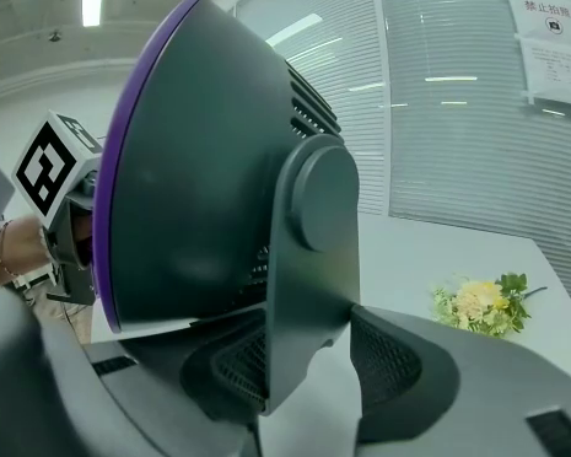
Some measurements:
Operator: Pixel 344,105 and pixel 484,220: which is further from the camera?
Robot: pixel 344,105
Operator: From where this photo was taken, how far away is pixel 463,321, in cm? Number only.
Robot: 18.2
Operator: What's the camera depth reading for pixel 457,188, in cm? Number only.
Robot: 50.7
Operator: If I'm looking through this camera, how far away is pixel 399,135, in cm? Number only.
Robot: 60.2
